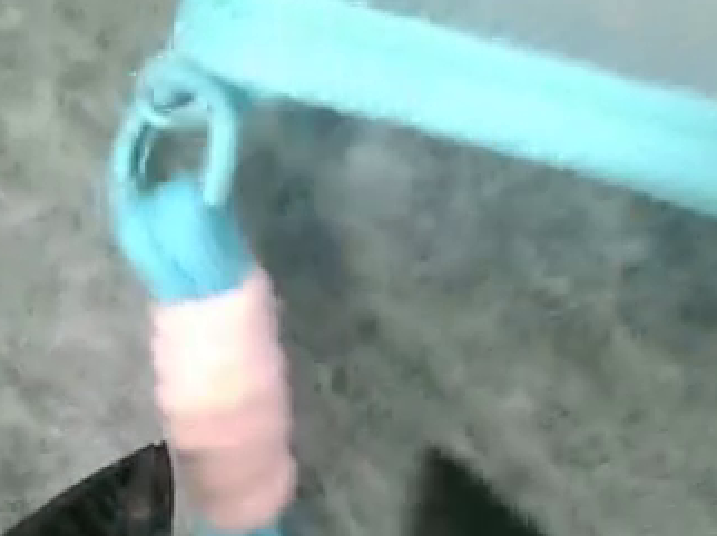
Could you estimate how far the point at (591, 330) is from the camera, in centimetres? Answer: 13.9
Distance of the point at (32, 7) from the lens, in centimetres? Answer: 11.9
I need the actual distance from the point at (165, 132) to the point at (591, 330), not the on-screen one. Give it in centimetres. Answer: 6.2
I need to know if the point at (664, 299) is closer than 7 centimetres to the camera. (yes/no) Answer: No.
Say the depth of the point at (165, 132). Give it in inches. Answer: 4.9
